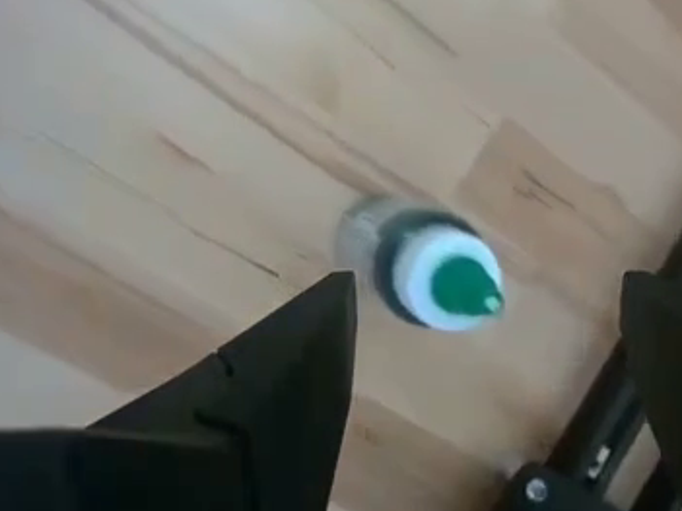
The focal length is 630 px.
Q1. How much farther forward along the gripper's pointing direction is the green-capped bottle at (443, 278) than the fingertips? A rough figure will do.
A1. approximately 0.08 meters

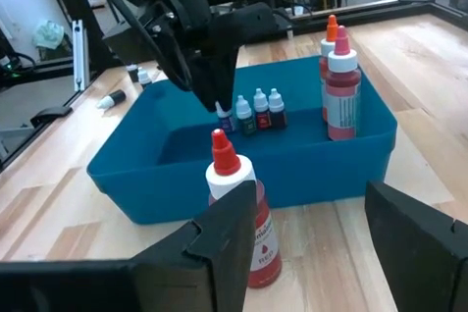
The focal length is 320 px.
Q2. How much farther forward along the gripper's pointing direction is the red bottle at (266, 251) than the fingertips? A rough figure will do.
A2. approximately 0.07 meters

